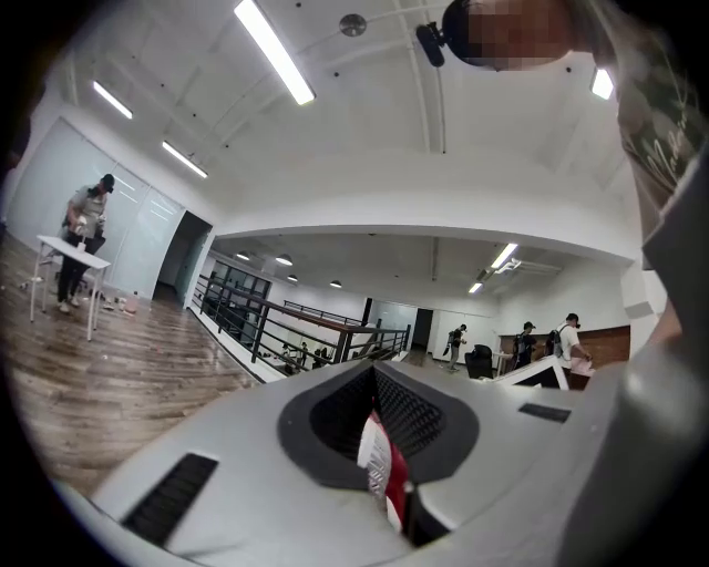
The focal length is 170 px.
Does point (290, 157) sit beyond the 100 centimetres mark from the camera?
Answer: Yep.
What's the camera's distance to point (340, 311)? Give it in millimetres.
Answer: Estimated at 6917 millimetres.
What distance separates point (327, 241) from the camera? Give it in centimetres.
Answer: Looks like 541.9 centimetres.
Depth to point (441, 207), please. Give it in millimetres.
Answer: About 1617 millimetres from the camera.
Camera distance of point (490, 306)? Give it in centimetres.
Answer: Its depth is about 517.1 centimetres.
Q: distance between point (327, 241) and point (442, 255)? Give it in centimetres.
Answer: approx 364.9 centimetres
